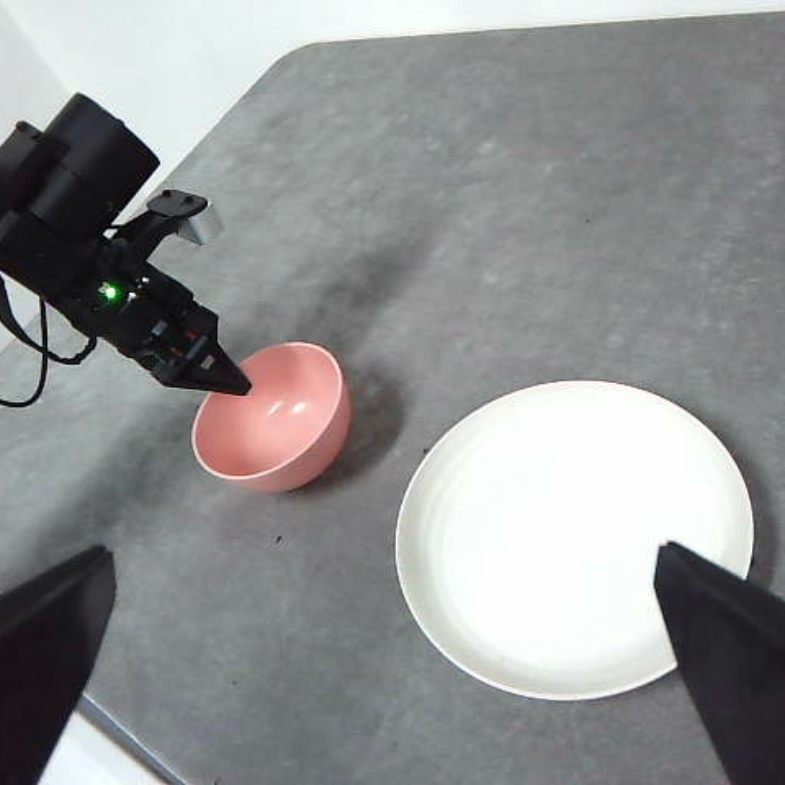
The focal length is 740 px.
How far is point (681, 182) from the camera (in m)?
0.588
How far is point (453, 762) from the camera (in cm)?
39.4
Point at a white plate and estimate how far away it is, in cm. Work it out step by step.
Location: (540, 511)
Edges: (466, 670), (672, 403)
Apparent size = √((672 − 466)² + (670 − 403)²) = 337 px
Actual size ≈ 19.9 cm
Depth = focal length × actual size ÷ apparent size = 740 × 19.9 ÷ 337 = 43.7 cm
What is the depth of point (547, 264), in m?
0.591
